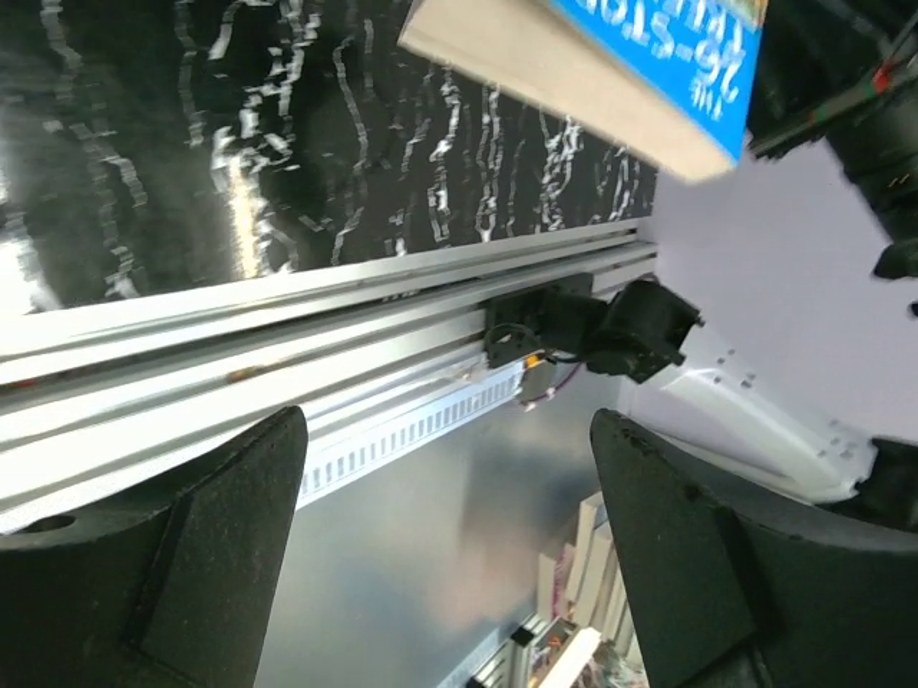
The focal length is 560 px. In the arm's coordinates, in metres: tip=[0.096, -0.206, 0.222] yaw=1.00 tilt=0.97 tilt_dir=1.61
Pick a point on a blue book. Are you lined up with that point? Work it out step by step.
Blue book: pixel (651, 75)
Spot straight below the gripper: (124, 283)
Offset right in the picture ~ 0.093 m
Offset up in the picture ~ 0.090 m
Picture right, in the arm's axes = (cos(yaw), sin(yaw)) = (cos(1.00), sin(1.00)) = (0.540, 0.841)
Picture up, in the arm's axes = (-sin(yaw), cos(yaw)) = (-0.841, 0.540)
Move = offset right * picture right + offset up * picture up = 0.093 * (0.540, 0.841) + 0.090 * (-0.841, 0.540) = (-0.025, 0.127) m
New position = tip + move = (0.096, -0.206) + (-0.025, 0.127) = (0.071, -0.079) m
Distance to move = sqrt((-0.025)**2 + 0.127**2) = 0.129 m
Lined up (within 0.02 m)? 0.129 >= 0.02, so no
